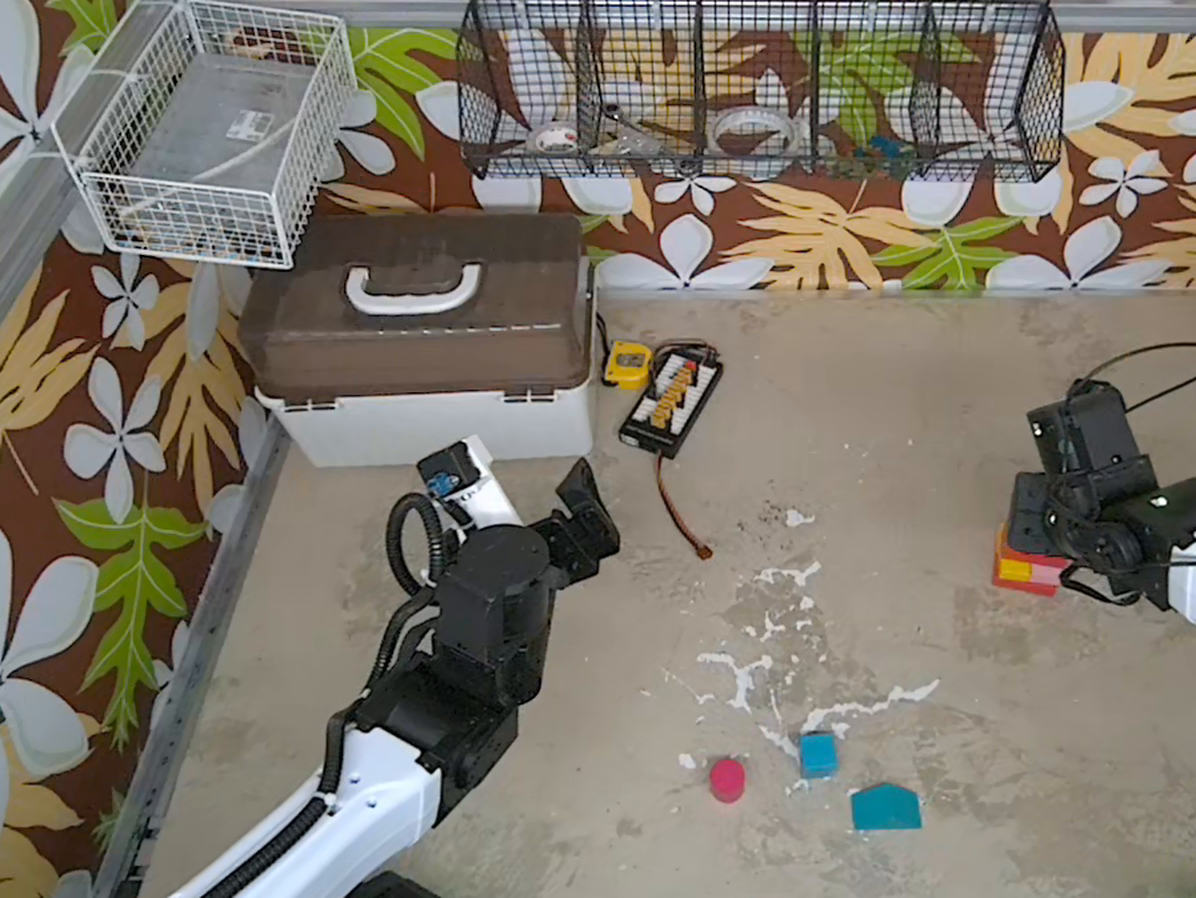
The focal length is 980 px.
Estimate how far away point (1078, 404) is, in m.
0.684
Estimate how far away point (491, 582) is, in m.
0.603
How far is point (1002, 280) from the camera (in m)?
1.259
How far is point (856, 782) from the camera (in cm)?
86.1
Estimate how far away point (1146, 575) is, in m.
0.622
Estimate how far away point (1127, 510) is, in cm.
63.0
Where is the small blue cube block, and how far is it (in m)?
(822, 754), 0.869 m
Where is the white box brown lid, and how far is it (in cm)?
(499, 326), 89.0 cm
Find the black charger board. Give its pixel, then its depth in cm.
(687, 372), 112.8 cm
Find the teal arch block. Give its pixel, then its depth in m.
(878, 807), 0.851 m
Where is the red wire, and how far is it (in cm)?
(703, 549), 100.1 cm
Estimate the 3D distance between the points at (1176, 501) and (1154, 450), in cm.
50.0
